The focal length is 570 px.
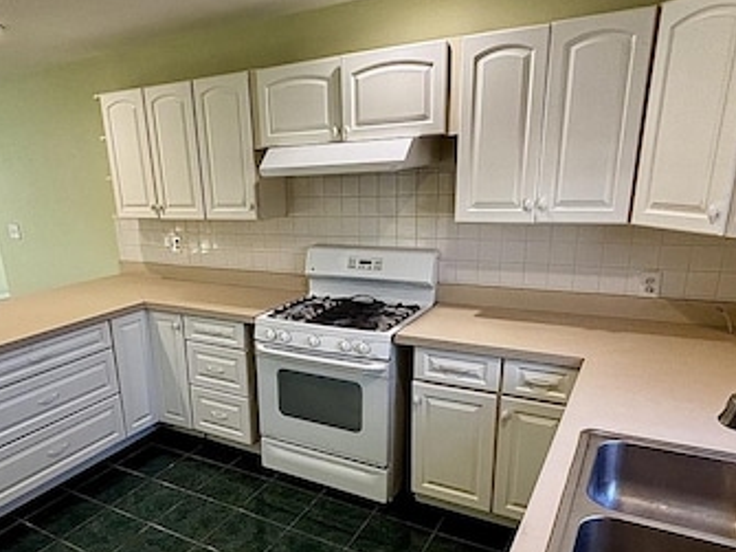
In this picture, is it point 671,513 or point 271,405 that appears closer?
point 671,513

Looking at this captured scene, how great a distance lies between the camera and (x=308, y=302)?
2.96m

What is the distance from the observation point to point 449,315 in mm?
2697

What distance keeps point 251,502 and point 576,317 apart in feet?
5.67

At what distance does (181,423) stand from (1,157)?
256cm

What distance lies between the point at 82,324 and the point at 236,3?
1.70 metres

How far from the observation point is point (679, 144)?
2054mm

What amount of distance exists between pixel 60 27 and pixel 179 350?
172cm

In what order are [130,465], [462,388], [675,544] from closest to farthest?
1. [675,544]
2. [462,388]
3. [130,465]

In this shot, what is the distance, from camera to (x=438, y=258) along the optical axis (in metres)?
2.87

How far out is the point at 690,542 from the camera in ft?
3.92

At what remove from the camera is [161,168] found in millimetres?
3137

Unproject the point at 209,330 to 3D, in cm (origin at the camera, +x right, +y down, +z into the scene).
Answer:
(-86, 30, 294)

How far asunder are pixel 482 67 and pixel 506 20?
0.38 meters

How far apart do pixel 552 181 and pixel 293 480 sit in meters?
1.84

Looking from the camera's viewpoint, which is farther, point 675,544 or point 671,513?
point 671,513

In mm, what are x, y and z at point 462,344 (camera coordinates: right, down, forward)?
(355, 290, 2347)

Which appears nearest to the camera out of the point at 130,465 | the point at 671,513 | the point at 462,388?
the point at 671,513

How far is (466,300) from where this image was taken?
2.85 metres

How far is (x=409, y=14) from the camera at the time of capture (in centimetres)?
279

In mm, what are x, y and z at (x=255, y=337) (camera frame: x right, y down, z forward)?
(-564, 314, 2731)

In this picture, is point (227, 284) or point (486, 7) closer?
point (486, 7)

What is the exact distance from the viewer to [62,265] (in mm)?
4015
